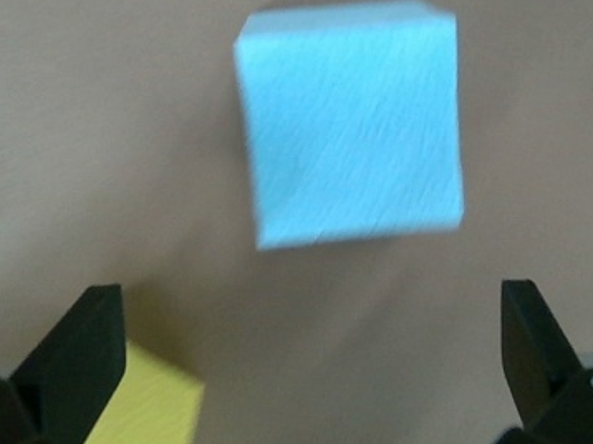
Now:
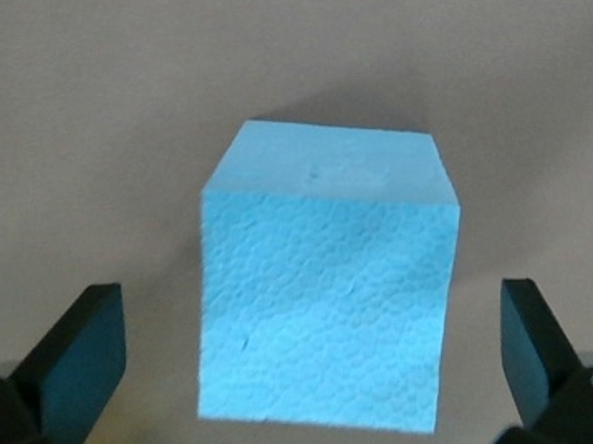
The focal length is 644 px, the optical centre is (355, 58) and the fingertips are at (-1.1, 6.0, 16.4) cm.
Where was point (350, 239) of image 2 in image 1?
[367, 64]
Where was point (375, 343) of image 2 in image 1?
[402, 151]
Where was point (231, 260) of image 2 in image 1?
[269, 99]
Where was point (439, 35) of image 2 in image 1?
out of view
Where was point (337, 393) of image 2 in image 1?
[377, 200]
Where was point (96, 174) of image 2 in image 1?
[122, 82]
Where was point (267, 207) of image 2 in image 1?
[294, 46]
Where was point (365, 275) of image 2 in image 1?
[385, 93]
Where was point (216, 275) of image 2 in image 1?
[259, 113]
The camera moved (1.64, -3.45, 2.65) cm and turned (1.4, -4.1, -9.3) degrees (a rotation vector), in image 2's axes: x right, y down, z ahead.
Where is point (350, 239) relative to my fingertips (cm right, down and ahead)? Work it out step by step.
Same point in image 1: (367, 64)
Lens distortion: small
With the camera's turn undone = (367, 64) rotated by (-1.4, 4.1, 9.3) degrees = (411, 85)
Disparity in y = 85 - 239 = -154 px
Pixels from centre = 85 - 58 = 27 px
Depth = (focal length * move down - pixels from centre * move ahead) / disparity = (644 * (-3.45) - 27 * 2.65) / (-154) = (-2221.8 - 71.55) / (-154) = -2293.35 / (-154) = 14.9 cm
Right of the camera = (x - centre x) * depth / focal length = (350 - 355) * 14.9 / 644 = -0.1 cm
Down from the camera = (y - centre y) * depth / focal length = (239 - 58) * 14.9 / 644 = 4.2 cm
Offset = (right, down, depth) - fingertips = (-0.1, 4.2, 14.9) - (-1.1, 6.0, 16.4) = (1.0, -1.8, -1.5) cm
Between the fingers? no
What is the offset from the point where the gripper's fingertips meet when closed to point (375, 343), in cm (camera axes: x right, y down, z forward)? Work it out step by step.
Same point in image 1: (402, 151)
Lens distortion: small
With the camera's turn undone = (402, 151) rotated by (-1.4, 4.1, 9.3) degrees = (432, 178)
Disparity in y = 178 - 343 = -165 px
Pixels from centre = 178 - 58 = 120 px
Depth = (focal length * move down - pixels from centre * move ahead) / disparity = (644 * (-3.45) - 120 * 2.65) / (-165) = (-2221.8 - 318) / (-165) = -2539.8 / (-165) = 15.4 cm
Right of the camera = (x - centre x) * depth / focal length = (375 - 355) * 15.4 / 644 = 0.5 cm
Down from the camera = (y - centre y) * depth / focal length = (343 - 58) * 15.4 / 644 = 6.8 cm
Offset = (right, down, depth) - fingertips = (0.5, 6.8, 15.4) - (-1.1, 6.0, 16.4) = (1.6, 0.8, -1.0) cm
Between the fingers? yes
